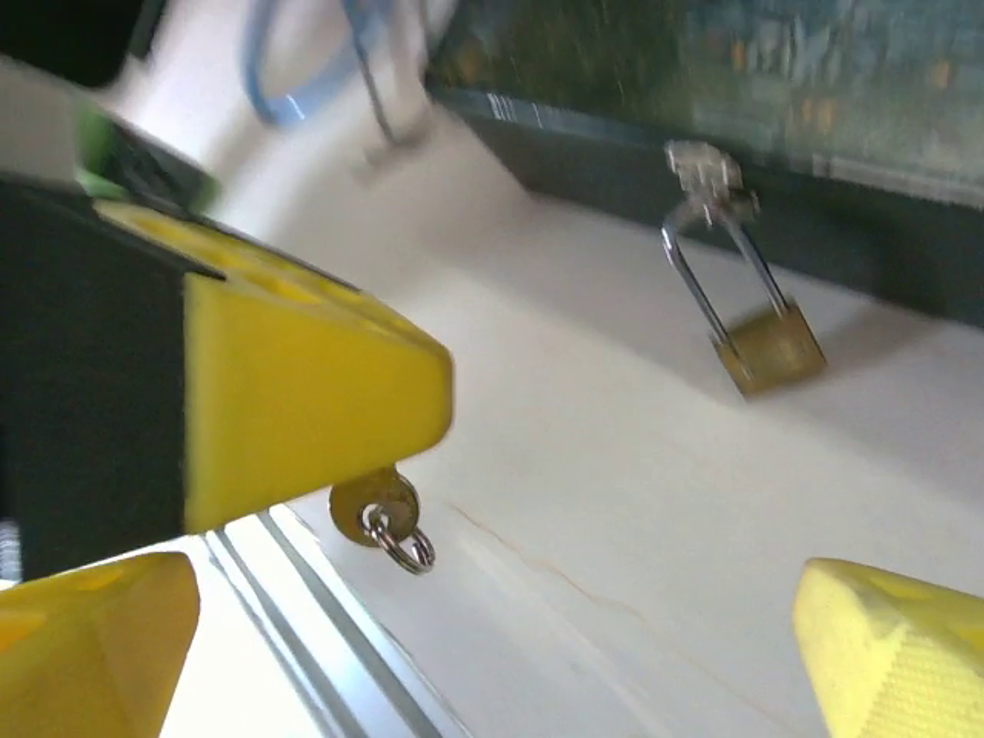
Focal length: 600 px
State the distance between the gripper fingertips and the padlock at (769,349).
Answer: 149 mm
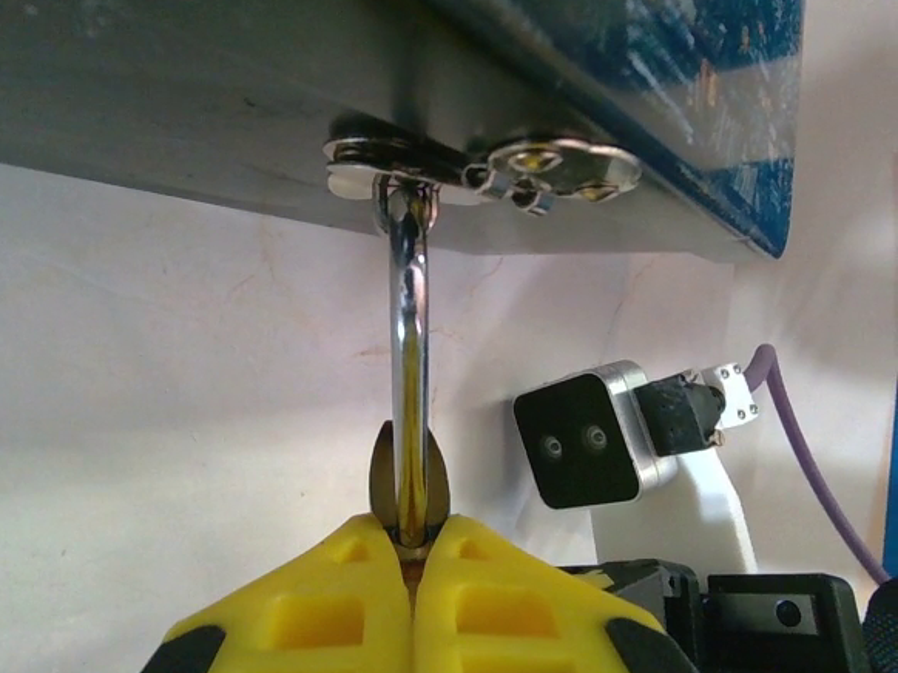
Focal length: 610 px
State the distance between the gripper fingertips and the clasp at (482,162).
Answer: 60 mm
